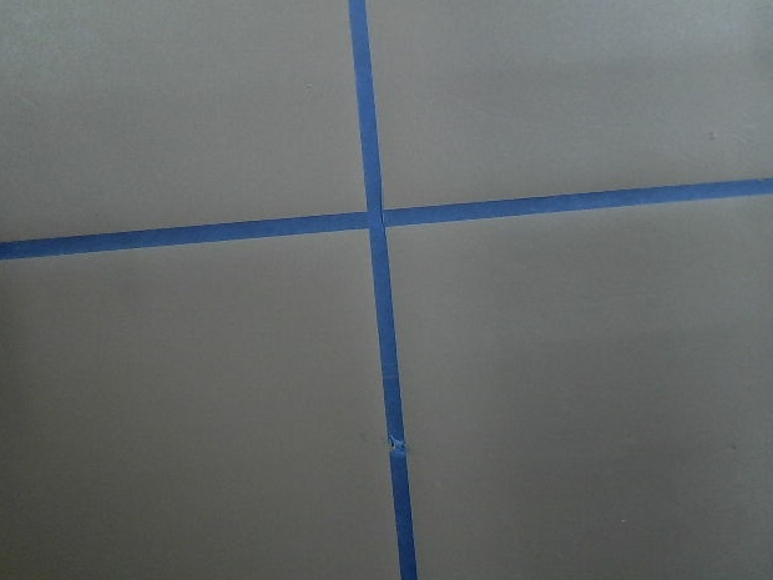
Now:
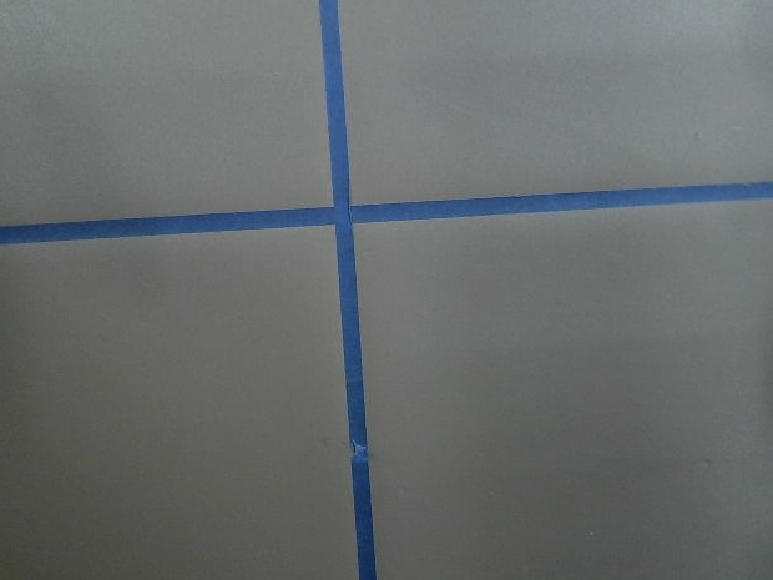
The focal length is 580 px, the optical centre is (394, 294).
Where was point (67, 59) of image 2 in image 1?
[112, 77]
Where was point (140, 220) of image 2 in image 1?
[183, 228]
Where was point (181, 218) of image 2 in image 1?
[222, 226]
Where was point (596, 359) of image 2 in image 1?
[622, 352]
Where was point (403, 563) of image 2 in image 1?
[441, 554]
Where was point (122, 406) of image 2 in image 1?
[169, 407]
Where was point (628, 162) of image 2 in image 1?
[647, 162]
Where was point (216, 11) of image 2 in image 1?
[252, 29]
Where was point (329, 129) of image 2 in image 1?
[362, 137]
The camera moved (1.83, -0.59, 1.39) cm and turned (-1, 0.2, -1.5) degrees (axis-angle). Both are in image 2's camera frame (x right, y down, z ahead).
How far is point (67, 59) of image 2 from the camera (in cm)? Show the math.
Match in image 1: (112, 77)
Lens distortion: small
Corrected for the turn = (112, 77) rotated by (1, -0.2, 1.5) degrees = (114, 58)
Shift in x = 114 − 67 = 47 px
Pixels from centre = 114 − 394 = -280 px
Depth = (focal length × move right − pixels from centre × move ahead) / shift = (580 × 1.83 − (-280) × 1.39) / 47 = (1061.4 − (-389.2)) / 47 = 1450.6 / 47 = 30.9 cm
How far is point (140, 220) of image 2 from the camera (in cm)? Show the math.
Match in image 1: (183, 228)
Lens distortion: small
Corrected for the turn = (183, 228) rotated by (1, -0.2, 1.5) degrees = (182, 212)
Shift in x = 182 − 140 = 42 px
Pixels from centre = 182 − 394 = -212 px
Depth = (focal length × move right − pixels from centre × move ahead) / shift = (580 × 1.83 − (-212) × 1.39) / 42 = (1061.4 − (-294.68)) / 42 = 1356.08 / 42 = 32.3 cm
